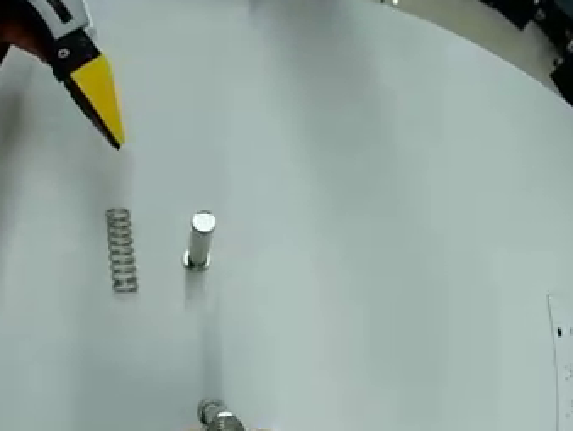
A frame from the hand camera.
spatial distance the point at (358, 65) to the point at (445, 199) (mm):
169
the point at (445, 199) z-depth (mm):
311
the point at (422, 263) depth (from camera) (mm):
269
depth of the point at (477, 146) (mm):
373
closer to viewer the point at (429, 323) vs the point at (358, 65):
point at (429, 323)
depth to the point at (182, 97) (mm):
276
